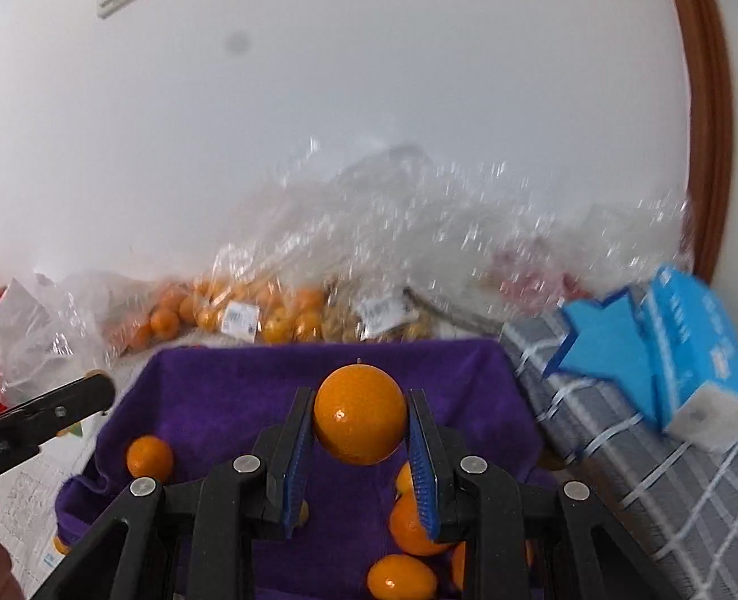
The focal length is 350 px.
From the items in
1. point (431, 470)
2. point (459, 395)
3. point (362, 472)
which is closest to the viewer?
point (431, 470)

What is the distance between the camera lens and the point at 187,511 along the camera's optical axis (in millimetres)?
60

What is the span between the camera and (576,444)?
7.12 inches

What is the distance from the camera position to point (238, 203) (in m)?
0.400

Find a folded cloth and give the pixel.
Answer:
(692,497)

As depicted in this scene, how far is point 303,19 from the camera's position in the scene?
291 mm

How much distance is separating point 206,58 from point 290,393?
39.7 cm

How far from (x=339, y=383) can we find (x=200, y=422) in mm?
226

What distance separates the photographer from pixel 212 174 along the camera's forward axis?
0.388 meters

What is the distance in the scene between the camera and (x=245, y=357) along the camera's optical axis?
29.7 centimetres

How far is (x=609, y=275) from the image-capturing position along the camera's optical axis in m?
0.325

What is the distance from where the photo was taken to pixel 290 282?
0.377 metres

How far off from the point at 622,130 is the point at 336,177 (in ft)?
1.242

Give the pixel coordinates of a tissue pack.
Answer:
(703, 367)

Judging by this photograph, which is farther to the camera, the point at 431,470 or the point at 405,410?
the point at 405,410

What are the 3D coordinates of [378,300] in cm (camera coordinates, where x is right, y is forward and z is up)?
(0.9, 33.5, -0.1)

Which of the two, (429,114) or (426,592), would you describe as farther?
(429,114)

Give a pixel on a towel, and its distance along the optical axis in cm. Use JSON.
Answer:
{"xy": [219, 395], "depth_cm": 28.8}

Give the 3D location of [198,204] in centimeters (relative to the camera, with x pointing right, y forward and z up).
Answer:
(-22.4, 40.6, 12.7)

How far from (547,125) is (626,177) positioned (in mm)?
140
